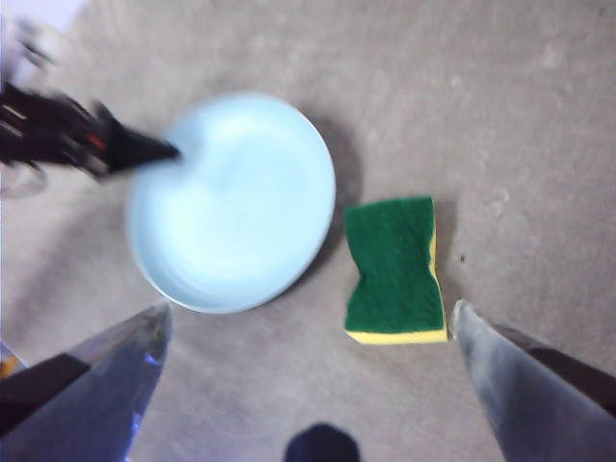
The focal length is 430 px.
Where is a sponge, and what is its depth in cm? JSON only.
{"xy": [395, 270], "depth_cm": 30.1}
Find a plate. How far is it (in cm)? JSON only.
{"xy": [236, 206], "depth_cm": 41.8}
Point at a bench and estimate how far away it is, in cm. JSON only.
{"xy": [481, 96], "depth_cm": 36.7}
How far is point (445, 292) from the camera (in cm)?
31.5
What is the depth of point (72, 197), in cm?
54.3
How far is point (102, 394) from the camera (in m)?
0.095
